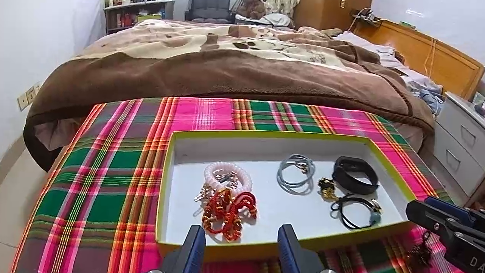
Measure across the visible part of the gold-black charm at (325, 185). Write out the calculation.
Real span ≈ 2.7 cm
Edges: (324, 177), (329, 201)
Apparent span = √((329 − 324)² + (201 − 177)²) = 25 px
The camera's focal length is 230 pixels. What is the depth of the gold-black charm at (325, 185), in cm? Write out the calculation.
Depth = focal length × real span ÷ apparent span = 230 × 2.7 ÷ 25 = 24.8 cm
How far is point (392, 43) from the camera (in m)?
1.409
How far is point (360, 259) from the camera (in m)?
0.197
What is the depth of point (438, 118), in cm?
80.0
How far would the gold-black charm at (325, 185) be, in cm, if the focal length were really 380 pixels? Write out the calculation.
Depth = focal length × real span ÷ apparent span = 380 × 2.7 ÷ 25 = 41.0 cm
